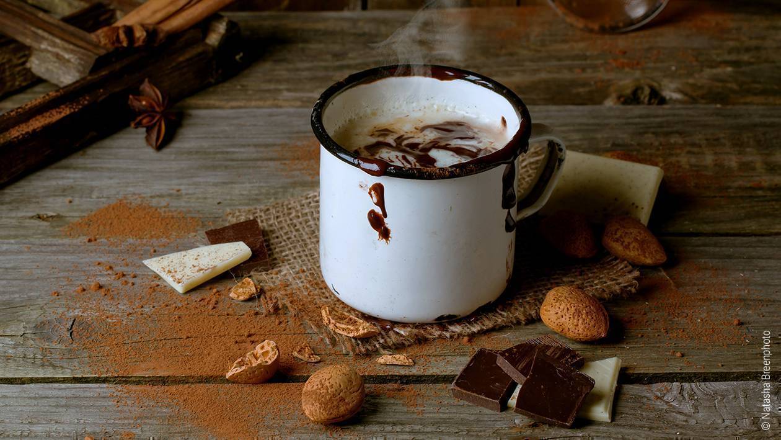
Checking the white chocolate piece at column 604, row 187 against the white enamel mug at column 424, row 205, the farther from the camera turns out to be the white chocolate piece.
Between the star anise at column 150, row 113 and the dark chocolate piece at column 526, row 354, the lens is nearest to the dark chocolate piece.
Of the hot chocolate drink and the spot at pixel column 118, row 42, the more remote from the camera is the spot at pixel column 118, row 42.
